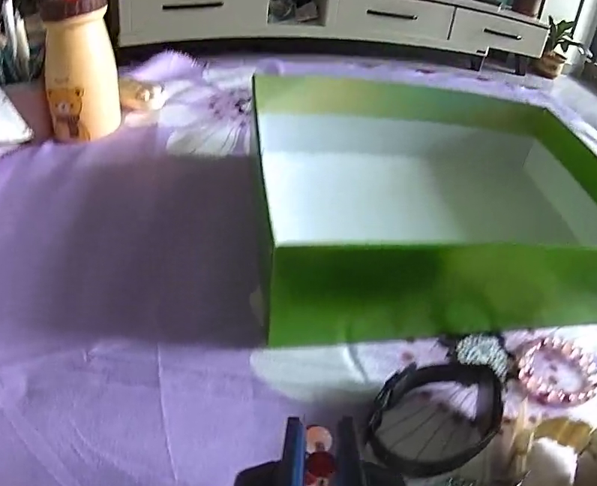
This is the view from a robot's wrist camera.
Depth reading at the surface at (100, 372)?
22.3 cm
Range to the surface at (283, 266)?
20.4 cm
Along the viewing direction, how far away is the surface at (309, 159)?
39.3 cm
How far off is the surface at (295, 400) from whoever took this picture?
22.2 cm
